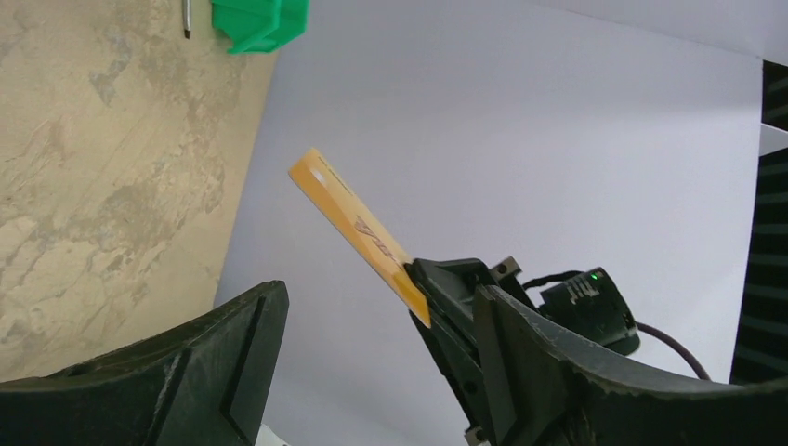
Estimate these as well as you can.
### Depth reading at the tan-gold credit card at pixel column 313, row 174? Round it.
18 centimetres.

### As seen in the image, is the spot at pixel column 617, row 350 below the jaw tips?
Yes.

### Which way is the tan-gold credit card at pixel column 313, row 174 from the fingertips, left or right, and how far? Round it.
It's 3 centimetres left.

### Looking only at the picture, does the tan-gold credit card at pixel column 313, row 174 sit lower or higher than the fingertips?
In the picture, the tan-gold credit card at pixel column 313, row 174 appears higher than the fingertips.

